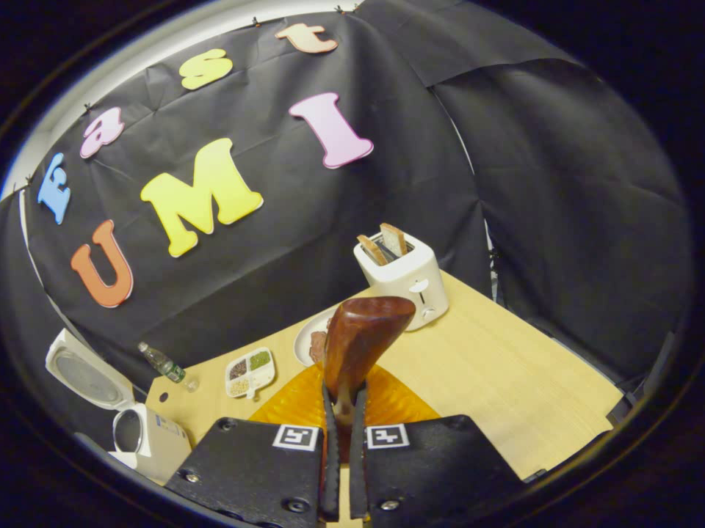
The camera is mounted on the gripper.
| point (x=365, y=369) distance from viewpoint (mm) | 93 |
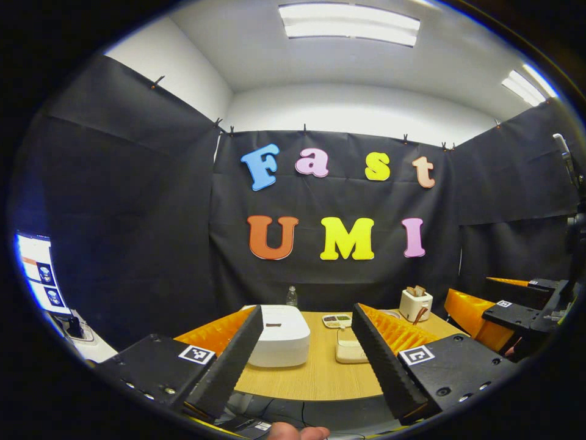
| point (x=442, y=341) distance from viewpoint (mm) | 55 |
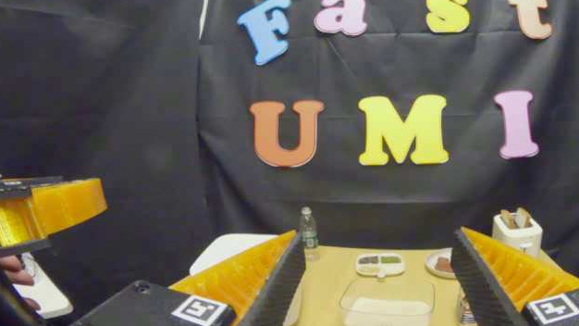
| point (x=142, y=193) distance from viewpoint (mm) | 1230 |
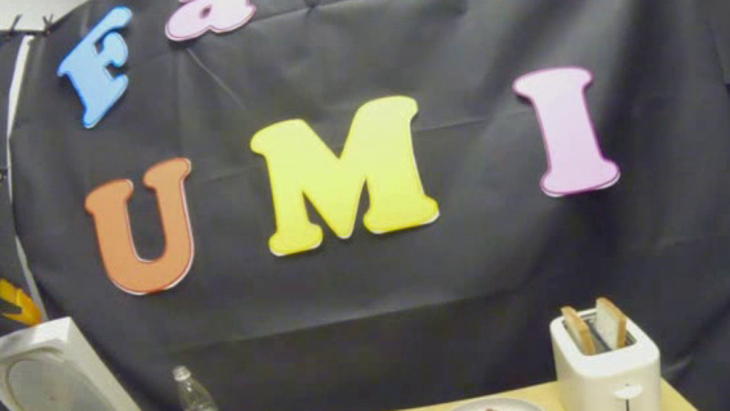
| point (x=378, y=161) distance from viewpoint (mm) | 882 |
